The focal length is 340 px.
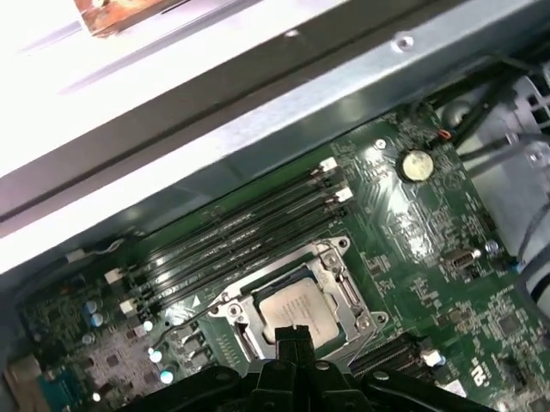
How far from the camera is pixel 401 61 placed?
0.075m

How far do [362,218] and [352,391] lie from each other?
143 millimetres

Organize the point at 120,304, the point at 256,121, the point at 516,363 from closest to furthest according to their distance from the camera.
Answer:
the point at 256,121 < the point at 120,304 < the point at 516,363

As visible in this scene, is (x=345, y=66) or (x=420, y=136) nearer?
(x=345, y=66)

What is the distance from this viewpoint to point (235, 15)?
0.248 metres

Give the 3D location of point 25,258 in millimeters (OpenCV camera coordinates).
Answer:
(-54, 11, 73)

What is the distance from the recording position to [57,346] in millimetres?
216

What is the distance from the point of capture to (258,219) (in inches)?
8.71

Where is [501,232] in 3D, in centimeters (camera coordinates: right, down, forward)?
(16.1, 1.6, 23.9)

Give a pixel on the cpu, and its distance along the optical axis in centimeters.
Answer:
(296, 310), 21.5 centimeters

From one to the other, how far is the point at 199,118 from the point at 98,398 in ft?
0.702

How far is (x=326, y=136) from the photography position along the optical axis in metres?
0.218

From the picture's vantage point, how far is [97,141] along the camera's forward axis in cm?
7.3

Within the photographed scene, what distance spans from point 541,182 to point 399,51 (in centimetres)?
23.3

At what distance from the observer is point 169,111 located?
7.3 cm

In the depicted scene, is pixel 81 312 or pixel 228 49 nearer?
pixel 81 312

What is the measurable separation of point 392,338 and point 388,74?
19.5cm

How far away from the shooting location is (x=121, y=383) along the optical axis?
8.65 inches
